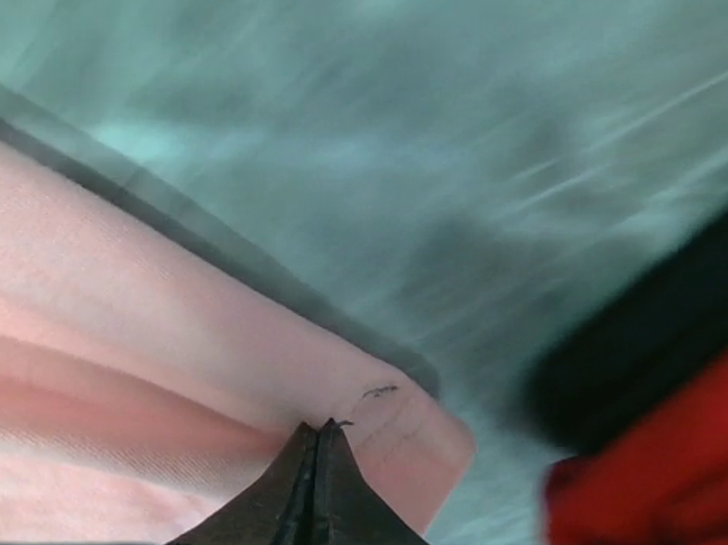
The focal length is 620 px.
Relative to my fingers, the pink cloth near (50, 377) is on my left.
